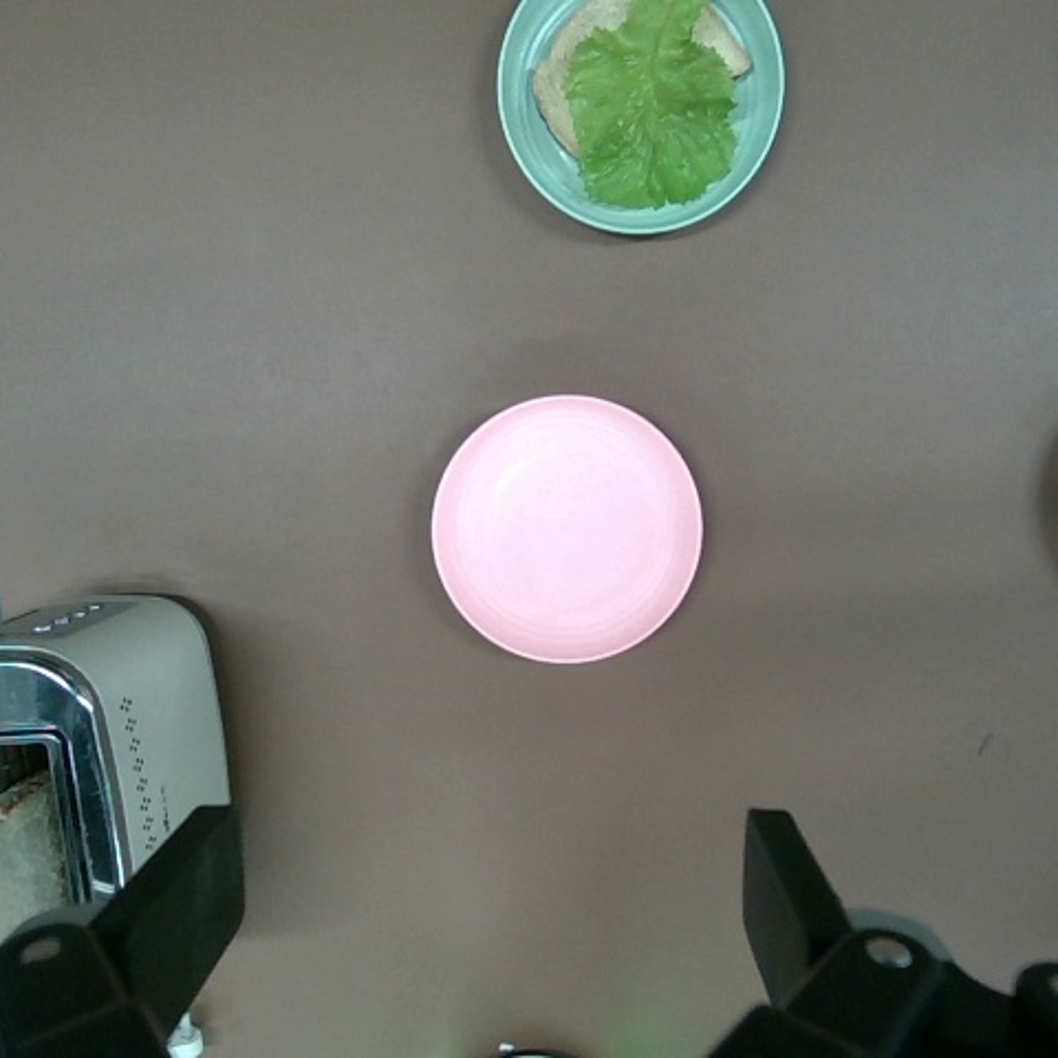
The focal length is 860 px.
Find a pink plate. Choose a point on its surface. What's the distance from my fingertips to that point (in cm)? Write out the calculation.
Where the fingertips would meet: at (493, 861), depth: about 16.4 cm
Pink plate: at (567, 527), depth: about 64.7 cm
Ahead = object depth - fingertip depth = 64.7 - 16.4 = 48.3 cm
Right of the fingertips: about 2.6 cm
Down from the fingertips: about -7.0 cm
Distance = sqrt(ahead^2 + right^2 + down^2) = sqrt(48.3^2 + 2.6^2 + (-7.0)^2) = 48.9 cm
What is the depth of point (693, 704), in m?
0.669
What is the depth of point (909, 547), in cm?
65.0
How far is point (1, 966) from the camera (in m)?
0.103
